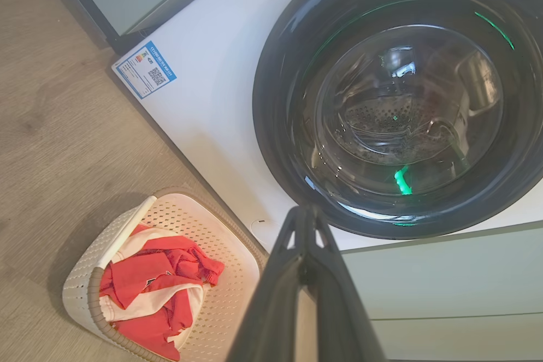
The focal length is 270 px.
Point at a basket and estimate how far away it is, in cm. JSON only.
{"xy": [173, 210], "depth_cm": 47.0}
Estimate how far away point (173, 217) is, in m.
0.486
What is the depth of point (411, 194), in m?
0.514
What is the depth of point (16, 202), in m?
0.351
